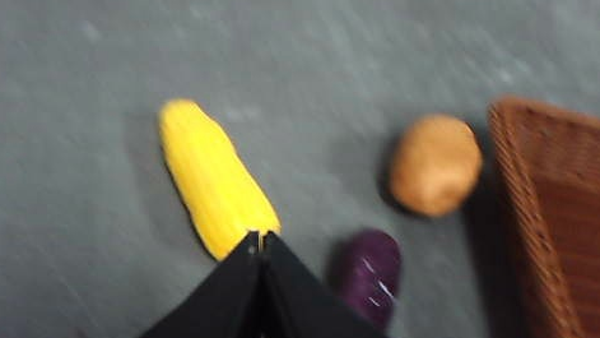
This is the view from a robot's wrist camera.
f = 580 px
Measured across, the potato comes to 59 millimeters.
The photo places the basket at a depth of 457 millimeters.
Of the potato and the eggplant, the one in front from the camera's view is the eggplant.
